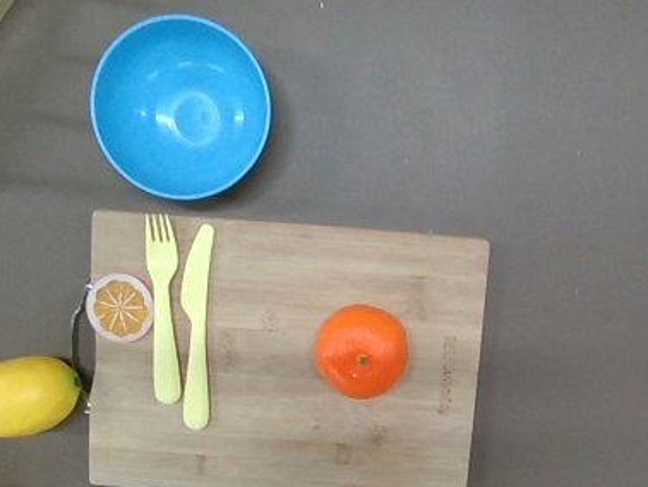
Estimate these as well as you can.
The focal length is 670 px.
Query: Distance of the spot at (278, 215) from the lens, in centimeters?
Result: 57.0
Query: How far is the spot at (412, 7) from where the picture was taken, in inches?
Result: 21.9
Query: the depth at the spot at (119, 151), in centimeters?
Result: 53.2
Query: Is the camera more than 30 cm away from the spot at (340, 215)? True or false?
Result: true
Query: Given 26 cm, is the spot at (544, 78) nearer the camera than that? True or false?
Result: false
